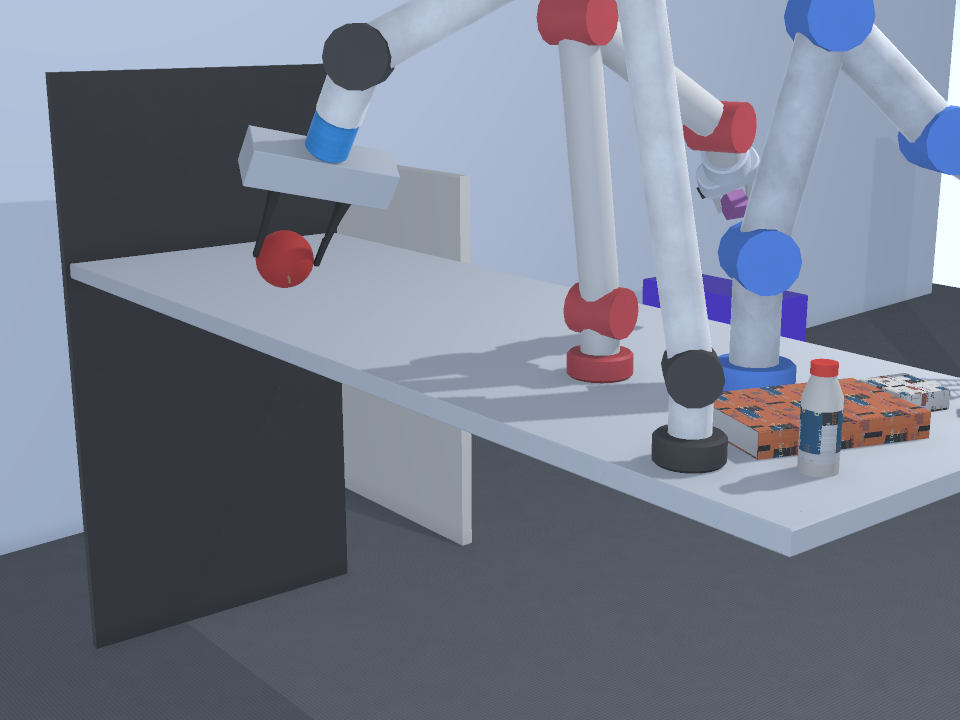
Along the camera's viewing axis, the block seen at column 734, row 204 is 2.07 m out.
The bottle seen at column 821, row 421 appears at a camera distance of 1.45 m.
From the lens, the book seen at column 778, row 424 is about 1.54 m away.
